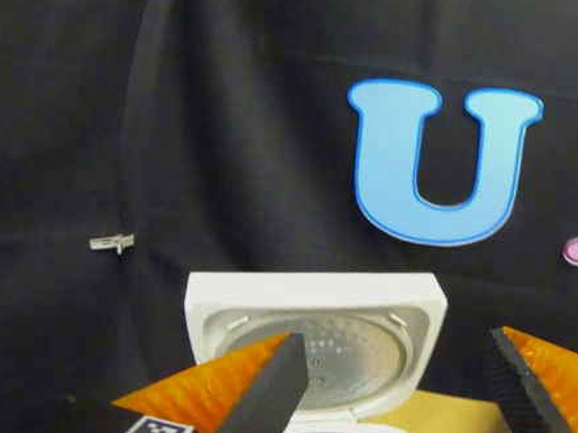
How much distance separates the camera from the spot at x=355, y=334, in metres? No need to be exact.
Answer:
It's about 0.39 metres away.
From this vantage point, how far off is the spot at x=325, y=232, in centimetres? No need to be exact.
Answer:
I'd say 76 centimetres.
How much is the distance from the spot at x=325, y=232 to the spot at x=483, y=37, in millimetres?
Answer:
Best guess: 479 millimetres.
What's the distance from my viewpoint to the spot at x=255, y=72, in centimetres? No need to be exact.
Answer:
It's 76 centimetres away.
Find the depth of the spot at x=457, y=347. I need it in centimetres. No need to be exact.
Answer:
It's 68 centimetres away.
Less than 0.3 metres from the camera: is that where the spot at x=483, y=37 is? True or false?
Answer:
false
